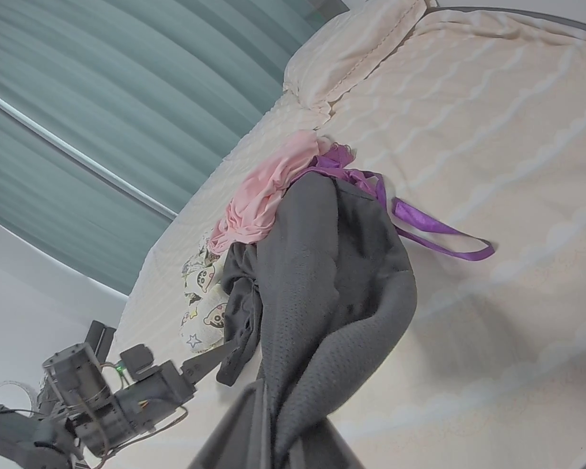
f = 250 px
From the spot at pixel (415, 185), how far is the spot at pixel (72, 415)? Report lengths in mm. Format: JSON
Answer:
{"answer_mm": 461}
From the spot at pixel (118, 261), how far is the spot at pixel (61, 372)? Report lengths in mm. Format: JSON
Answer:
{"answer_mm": 2599}
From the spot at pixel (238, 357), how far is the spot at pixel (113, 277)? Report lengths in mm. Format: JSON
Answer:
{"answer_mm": 2857}
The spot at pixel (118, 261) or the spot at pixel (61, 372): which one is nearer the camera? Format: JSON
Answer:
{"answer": "spot at pixel (61, 372)"}
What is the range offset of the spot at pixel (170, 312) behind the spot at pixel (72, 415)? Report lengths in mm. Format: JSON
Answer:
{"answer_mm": 500}
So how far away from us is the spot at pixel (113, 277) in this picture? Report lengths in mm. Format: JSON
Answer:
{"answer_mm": 2351}
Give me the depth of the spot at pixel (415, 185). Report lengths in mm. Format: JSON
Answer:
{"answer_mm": 280}
